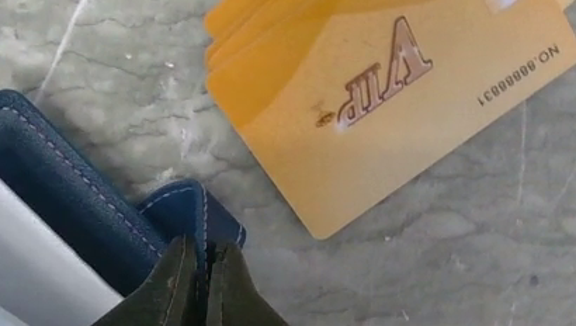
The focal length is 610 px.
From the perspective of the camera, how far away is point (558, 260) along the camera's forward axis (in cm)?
18.6

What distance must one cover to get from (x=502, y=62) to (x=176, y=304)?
11.0 centimetres

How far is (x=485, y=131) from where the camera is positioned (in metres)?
0.173

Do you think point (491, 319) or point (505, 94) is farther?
point (491, 319)

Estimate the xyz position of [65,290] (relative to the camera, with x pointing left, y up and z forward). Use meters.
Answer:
(0.058, -0.033, 0.152)

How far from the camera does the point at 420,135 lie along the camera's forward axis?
0.164m

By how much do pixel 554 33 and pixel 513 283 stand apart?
7.2cm

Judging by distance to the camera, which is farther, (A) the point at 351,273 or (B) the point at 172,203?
(A) the point at 351,273

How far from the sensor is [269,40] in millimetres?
152

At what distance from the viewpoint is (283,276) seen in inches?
6.76

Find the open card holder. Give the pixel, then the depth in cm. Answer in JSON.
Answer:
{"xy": [44, 159], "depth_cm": 14.7}

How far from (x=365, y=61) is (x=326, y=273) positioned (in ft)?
0.197

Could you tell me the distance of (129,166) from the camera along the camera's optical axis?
15.7cm

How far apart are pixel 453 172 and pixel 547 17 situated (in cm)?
4.6

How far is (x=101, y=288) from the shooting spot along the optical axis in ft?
0.500

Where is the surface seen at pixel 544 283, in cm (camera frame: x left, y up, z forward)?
(-7.5, -3.6, 18.7)

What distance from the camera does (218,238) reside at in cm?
15.3
